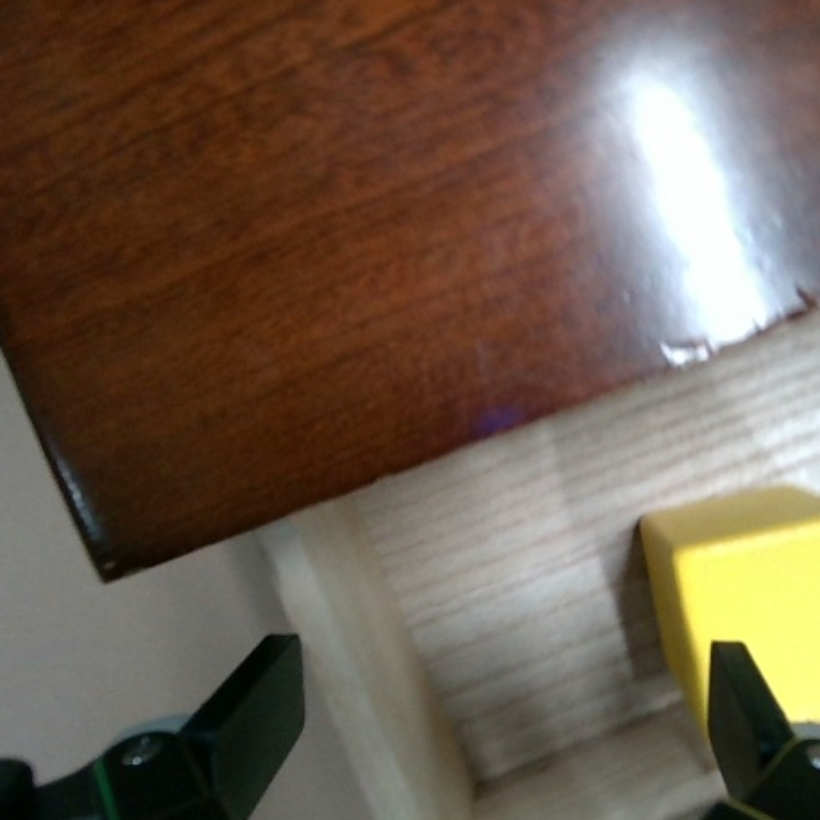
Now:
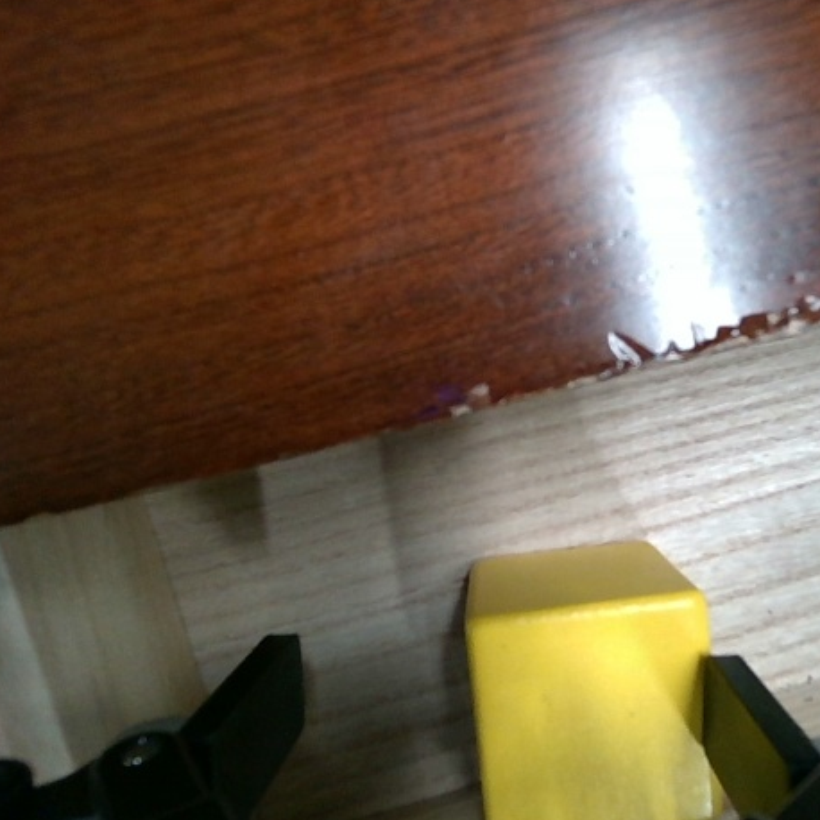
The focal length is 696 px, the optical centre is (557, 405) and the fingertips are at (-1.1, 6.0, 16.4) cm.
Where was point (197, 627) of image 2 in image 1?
[406, 598]
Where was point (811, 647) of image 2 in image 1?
out of view
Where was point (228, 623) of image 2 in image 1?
[431, 592]
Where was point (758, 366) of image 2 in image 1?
out of view
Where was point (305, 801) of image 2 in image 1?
[514, 738]
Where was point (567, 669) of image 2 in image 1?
[761, 584]
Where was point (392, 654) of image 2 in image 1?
[573, 604]
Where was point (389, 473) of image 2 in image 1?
[553, 447]
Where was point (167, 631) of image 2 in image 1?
[386, 602]
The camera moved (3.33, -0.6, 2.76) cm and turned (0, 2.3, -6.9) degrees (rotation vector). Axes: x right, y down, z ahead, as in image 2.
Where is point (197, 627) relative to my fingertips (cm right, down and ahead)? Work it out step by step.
Match in image 1: (406, 598)
Lens distortion: small
With the camera's turn undone = (406, 598) rotated by (0, -2.3, 6.9) degrees = (354, 579)
Parallax in x = 354 - 197 = 157 px
Pixels from centre = 354 - 557 = -203 px
Depth = (focal length * move right - pixels from centre * move ahead) / parallax = (696 * 3.33 - (-203) * 2.76) / 157 = (2317.68 - (-560.28)) / 157 = 2877.96 / 157 = 18.3 cm
Right of the camera = (x - centre x) * depth / focal length = (197 - 557) * 18.3 / 696 = -9.5 cm
Down from the camera = (y - centre y) * depth / focal length = (627 - 405) * 18.3 / 696 = 5.8 cm
From the fingertips = (right, down, depth) - fingertips = (-9.5, 5.8, 18.3) - (-1.1, 6.0, 16.4) = (-8.4, -0.2, 1.9) cm
Between the fingers? no
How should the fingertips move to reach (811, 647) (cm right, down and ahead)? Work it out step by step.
Match in image 1: out of view, so can't triangulate
Depth by eye ~ 19.5 cm
Right of the camera = (x - centre x) * depth / focal length = (811 - 557) * 19.5 / 696 = 7.1 cm
Down from the camera = (y - centre y) * depth / focal length = (647 - 405) * 19.5 / 696 = 6.8 cm
From the fingertips = (right, down, depth) - fingertips = (7.1, 6.8, 19.5) - (-1.1, 6.0, 16.4) = (8.2, 0.8, 3.1) cm
Between the fingers? no
